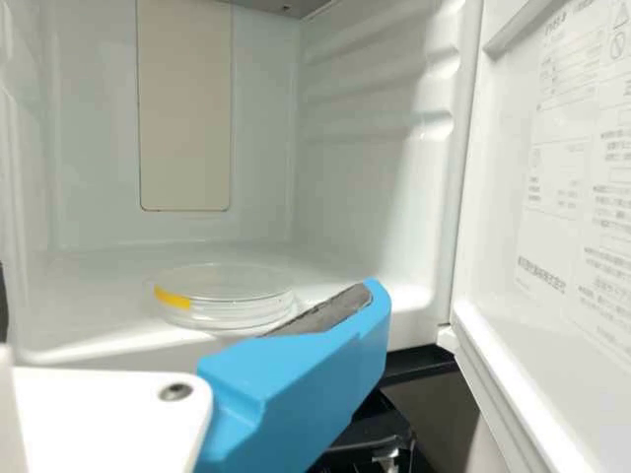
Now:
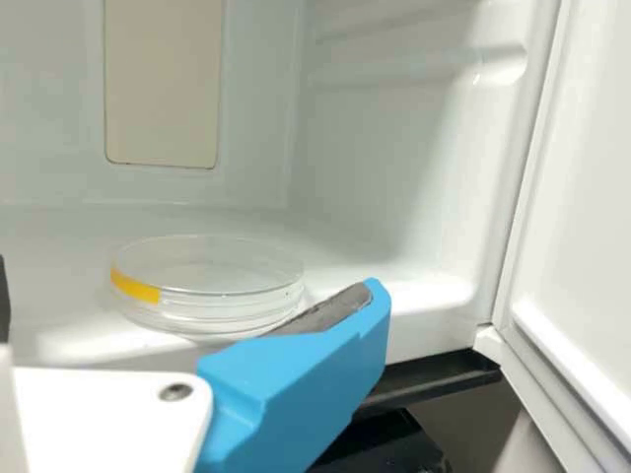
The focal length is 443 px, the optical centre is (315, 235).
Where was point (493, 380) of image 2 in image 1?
[453, 369]
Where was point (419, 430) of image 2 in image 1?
[393, 409]
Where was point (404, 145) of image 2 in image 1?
[376, 185]
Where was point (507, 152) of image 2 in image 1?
[446, 189]
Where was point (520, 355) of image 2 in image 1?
[462, 343]
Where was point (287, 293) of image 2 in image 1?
[280, 300]
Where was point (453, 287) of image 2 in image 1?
[415, 295]
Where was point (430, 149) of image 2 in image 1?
[394, 188]
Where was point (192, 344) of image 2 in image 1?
[214, 338]
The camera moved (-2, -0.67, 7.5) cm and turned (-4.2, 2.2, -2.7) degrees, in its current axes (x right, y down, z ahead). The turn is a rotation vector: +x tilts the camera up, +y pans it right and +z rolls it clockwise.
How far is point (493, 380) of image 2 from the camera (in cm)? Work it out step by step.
Same point in image 1: (453, 369)
Lens distortion: small
With the camera's turn undone = (453, 369) rotated by (4.2, -2.2, 2.7) degrees = (427, 339)
Parallax in x = 427 − 493 = -66 px
Pixels from centre = 427 − 315 = 112 px
Depth = (focal length × move right − pixels from centre × move ahead) ÷ parallax = (443 × (-2) − 112 × 7.5) ÷ (-66) = (-886 − 840) ÷ (-66) = -1726 ÷ (-66) = 26.2 cm
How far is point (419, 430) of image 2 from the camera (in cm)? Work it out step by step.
Same point in image 1: (393, 409)
Lens distortion: small
With the camera's turn undone = (393, 409) rotated by (4.2, -2.2, 2.7) degrees = (367, 375)
Parallax in y = 375 − 430 = -55 px
Pixels from centre = 375 − 235 = 140 px
Depth = (focal length × move down − pixels from centre × move ahead) ÷ parallax = (443 × (-0.67) − 140 × 7.5) ÷ (-55) = (-296.81 − 1050) ÷ (-55) = -1346.81 ÷ (-55) = 24.5 cm
